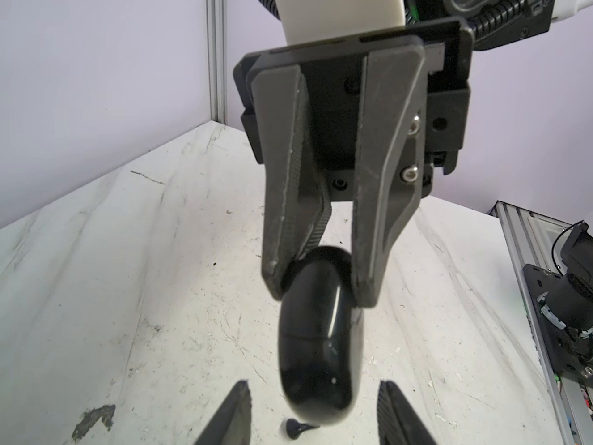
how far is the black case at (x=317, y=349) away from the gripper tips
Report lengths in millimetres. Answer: Approximately 29 millimetres.
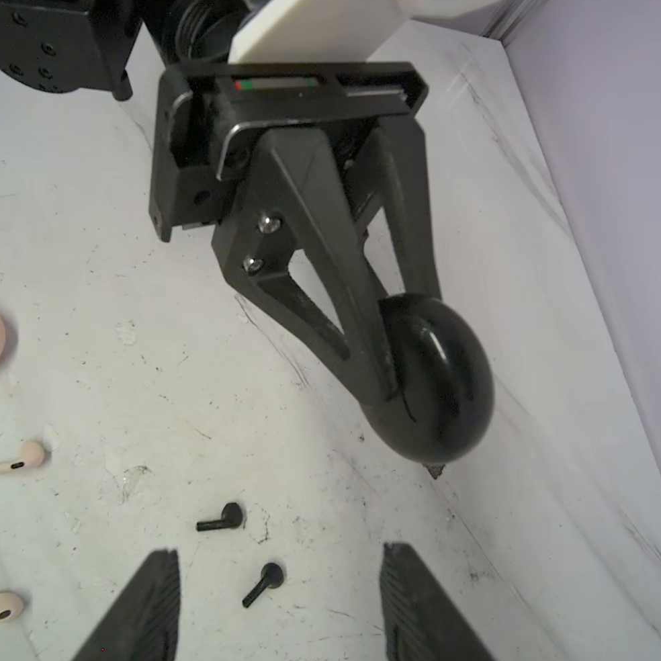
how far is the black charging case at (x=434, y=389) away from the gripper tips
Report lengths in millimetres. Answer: Approximately 61 millimetres.
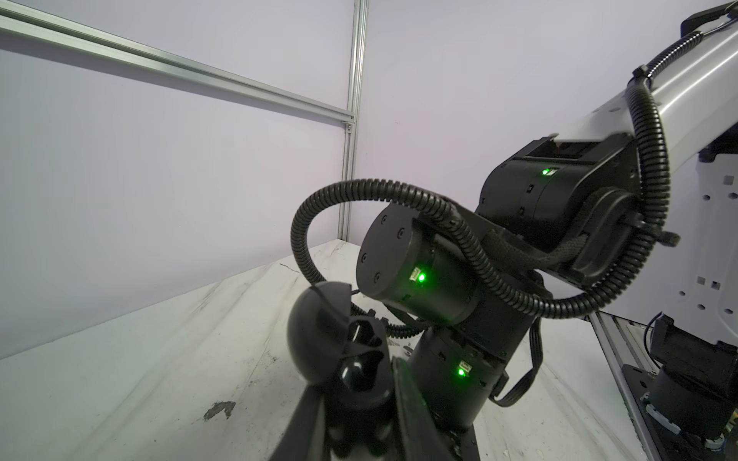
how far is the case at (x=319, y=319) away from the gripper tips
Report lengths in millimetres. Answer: Approximately 31 millimetres.
